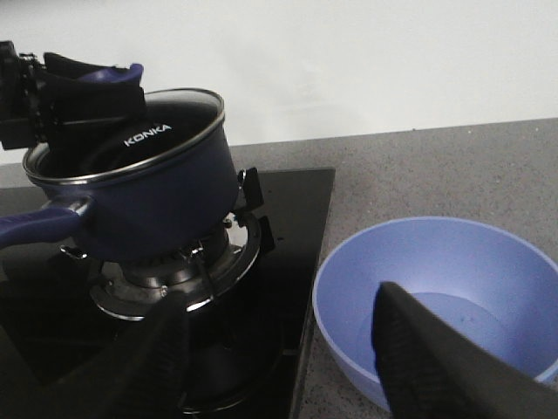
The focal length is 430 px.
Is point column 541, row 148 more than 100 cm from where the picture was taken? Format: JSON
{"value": false}
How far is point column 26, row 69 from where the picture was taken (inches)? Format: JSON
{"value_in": 11.7}
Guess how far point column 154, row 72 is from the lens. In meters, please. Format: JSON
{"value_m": 0.623}
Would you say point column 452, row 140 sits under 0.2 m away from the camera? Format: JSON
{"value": false}
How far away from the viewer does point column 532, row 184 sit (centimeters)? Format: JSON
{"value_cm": 44.6}
